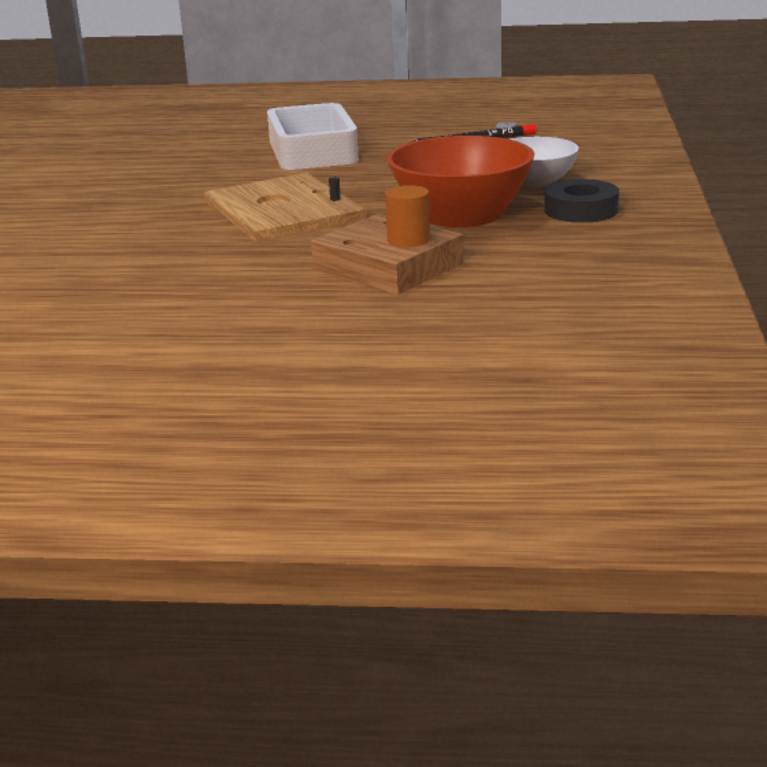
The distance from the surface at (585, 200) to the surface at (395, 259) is 22 centimeters.
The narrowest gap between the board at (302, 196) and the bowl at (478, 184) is 4 centimeters.
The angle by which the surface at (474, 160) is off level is 63 deg.
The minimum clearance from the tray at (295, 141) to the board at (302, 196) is 5 centimeters.
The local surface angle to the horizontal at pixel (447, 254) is 90 deg.
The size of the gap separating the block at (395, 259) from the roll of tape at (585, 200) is 13 centimeters.
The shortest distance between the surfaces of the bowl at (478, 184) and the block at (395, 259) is 4 centimeters.
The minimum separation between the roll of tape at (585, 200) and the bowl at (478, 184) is 2 centimeters.
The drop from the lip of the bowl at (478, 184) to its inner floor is 5 centimeters.
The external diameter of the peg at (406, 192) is 3 centimeters.
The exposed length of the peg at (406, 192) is 4 centimeters.
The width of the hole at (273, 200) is 3 centimeters.
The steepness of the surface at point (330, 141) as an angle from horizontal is 90 deg.
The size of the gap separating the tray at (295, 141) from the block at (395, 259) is 24 centimeters.
